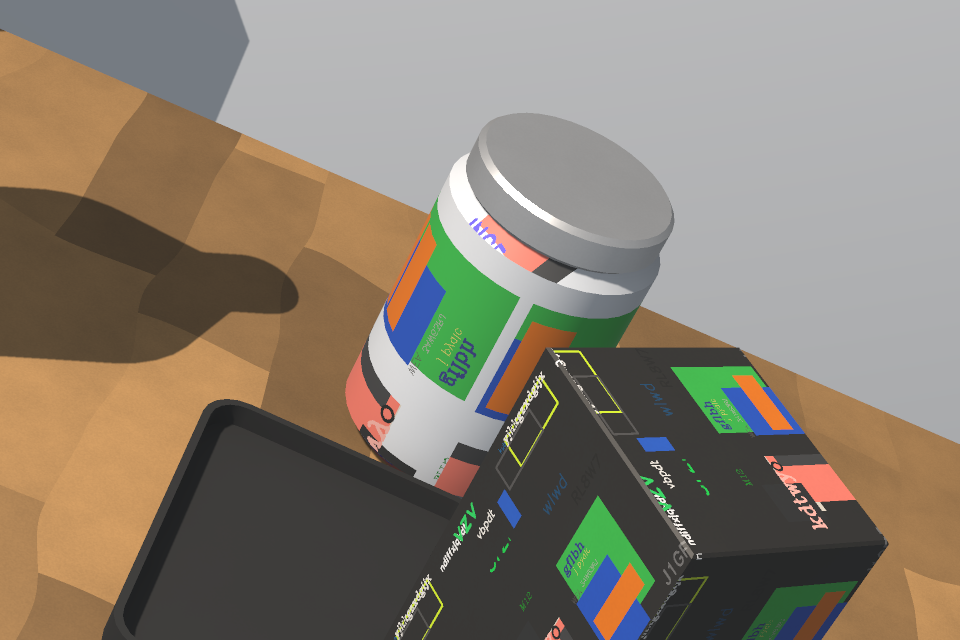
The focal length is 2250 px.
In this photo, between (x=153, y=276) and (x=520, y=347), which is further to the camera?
(x=153, y=276)

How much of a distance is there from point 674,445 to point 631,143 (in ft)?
1.583

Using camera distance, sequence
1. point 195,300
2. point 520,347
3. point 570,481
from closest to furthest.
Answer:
point 570,481 < point 520,347 < point 195,300

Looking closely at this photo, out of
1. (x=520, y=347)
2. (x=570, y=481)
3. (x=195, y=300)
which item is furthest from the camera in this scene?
(x=195, y=300)

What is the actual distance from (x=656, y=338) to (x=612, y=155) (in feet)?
0.586

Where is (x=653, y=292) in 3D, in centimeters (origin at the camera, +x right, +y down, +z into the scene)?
(8.2, -1.3, 106.5)

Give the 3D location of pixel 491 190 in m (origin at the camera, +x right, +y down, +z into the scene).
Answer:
(0.004, -0.044, 0.762)

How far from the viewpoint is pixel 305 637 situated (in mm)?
728

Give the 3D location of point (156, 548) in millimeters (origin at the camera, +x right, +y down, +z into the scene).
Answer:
(-105, 74, 732)

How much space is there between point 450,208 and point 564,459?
231 millimetres

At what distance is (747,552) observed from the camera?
533 mm

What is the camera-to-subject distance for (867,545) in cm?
55.7

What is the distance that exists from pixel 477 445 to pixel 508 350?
0.043 m

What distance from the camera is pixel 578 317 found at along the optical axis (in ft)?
2.530

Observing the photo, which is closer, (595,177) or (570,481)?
(570,481)

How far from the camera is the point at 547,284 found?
0.761 meters

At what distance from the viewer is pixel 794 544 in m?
0.542

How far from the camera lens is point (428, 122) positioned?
102.9cm

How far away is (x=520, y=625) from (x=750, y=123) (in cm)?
48.1

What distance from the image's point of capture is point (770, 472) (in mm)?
563

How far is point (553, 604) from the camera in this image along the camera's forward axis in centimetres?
56.3

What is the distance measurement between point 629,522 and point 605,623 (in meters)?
0.027
